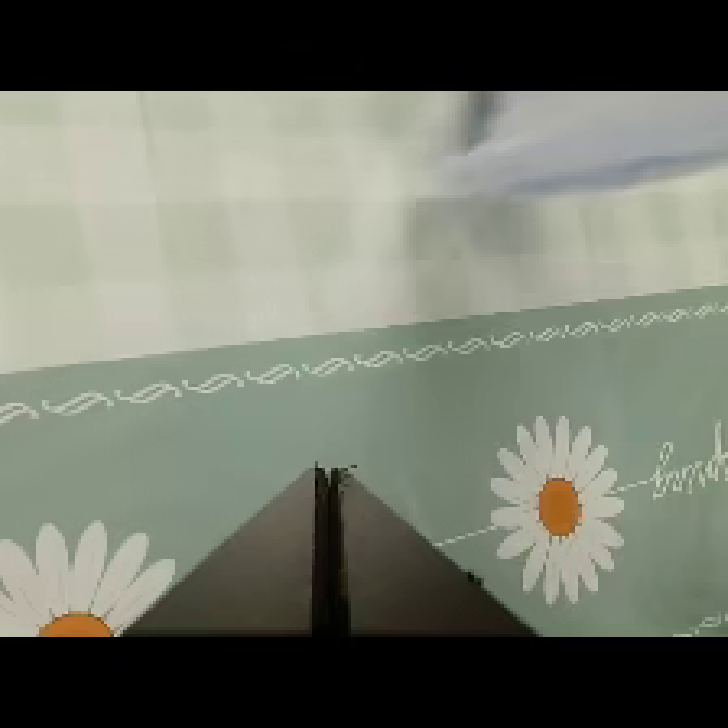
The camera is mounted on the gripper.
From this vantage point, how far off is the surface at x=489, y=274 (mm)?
513 millimeters

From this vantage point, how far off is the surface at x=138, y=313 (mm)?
388 millimeters

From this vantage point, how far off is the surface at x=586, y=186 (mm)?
575 millimeters

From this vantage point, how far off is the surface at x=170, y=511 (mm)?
382 millimeters

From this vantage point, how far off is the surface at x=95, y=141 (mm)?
389 millimeters

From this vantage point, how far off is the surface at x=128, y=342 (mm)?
383 millimeters

